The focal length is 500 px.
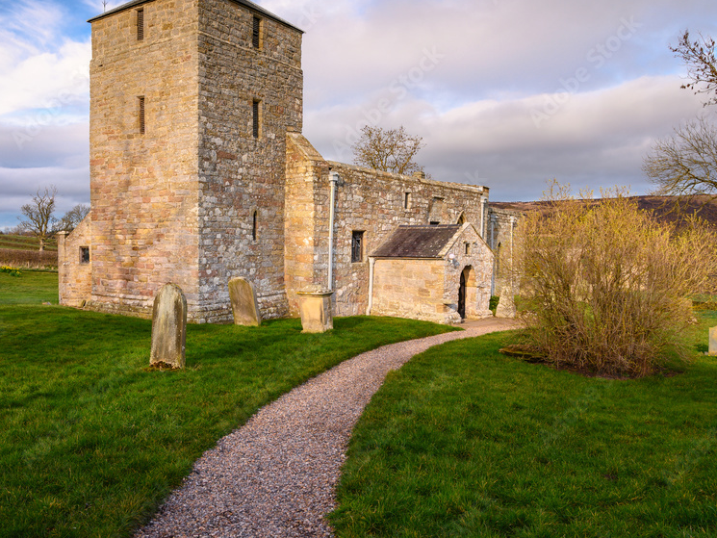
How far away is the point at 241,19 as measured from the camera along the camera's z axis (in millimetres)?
15277

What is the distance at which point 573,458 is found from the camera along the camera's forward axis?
5910 mm

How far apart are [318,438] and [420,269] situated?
11651 mm

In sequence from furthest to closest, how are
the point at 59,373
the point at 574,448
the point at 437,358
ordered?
the point at 437,358 > the point at 59,373 > the point at 574,448

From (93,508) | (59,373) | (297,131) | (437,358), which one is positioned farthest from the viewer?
(297,131)

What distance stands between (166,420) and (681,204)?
18189mm

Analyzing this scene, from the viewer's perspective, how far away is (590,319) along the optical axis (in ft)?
33.8

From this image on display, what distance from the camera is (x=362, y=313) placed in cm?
1876

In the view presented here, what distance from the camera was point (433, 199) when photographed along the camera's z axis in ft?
72.8

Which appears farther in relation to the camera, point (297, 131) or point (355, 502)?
point (297, 131)

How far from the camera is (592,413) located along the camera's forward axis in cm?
766

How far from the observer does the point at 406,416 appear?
7.10 metres

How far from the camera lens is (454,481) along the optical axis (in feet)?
16.8

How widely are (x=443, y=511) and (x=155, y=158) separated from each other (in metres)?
13.6

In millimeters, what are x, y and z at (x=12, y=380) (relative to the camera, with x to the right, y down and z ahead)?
(-5737, 1844, 7853)

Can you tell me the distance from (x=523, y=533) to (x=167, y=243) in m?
12.8

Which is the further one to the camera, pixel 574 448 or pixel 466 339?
pixel 466 339

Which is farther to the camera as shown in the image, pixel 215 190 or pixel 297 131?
pixel 297 131

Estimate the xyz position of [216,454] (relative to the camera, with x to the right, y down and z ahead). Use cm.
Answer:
(-168, 217, 576)

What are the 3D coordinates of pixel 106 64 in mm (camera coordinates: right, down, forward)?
(-8286, -6707, 15513)

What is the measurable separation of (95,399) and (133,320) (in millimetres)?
7809

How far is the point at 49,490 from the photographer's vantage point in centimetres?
458

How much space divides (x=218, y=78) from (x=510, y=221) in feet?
61.3
